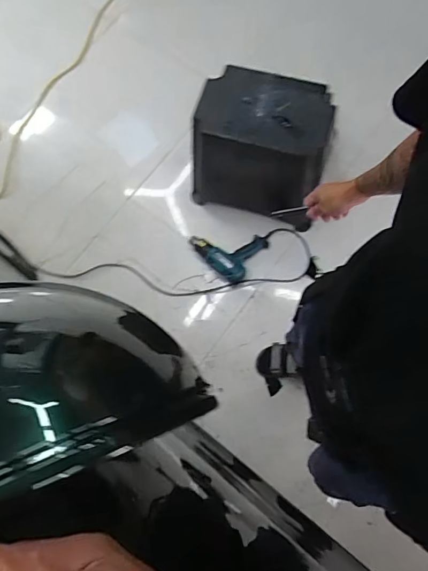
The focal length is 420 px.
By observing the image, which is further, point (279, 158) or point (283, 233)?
point (283, 233)

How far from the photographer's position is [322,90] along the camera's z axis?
120.7cm

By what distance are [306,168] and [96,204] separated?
800 millimetres

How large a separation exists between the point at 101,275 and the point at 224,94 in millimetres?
736

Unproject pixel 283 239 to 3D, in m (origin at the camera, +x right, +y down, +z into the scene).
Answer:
(0.244, -0.163, 1.489)

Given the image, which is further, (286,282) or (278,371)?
(286,282)

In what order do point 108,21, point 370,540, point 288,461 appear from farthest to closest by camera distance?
point 108,21, point 288,461, point 370,540

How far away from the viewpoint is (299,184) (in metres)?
1.282

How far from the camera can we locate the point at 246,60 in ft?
7.019

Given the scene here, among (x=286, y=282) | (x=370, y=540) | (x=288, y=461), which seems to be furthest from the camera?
(x=286, y=282)

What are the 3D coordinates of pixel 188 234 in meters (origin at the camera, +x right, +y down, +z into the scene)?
(-0.092, -0.179, 1.497)

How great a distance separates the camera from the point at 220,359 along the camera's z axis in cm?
141.5

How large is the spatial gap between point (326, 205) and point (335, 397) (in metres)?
0.359

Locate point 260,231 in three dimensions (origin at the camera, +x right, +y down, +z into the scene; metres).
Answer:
(0.170, -0.197, 1.551)

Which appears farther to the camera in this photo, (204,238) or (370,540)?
(204,238)

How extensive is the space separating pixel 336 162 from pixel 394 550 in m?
1.228

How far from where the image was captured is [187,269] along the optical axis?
149.9 centimetres

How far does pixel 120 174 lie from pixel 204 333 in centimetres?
68.5

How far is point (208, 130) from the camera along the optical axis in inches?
46.38

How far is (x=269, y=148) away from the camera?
1193mm

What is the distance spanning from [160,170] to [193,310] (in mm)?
584

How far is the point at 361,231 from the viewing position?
1.446 m

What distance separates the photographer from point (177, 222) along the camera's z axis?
1519 millimetres
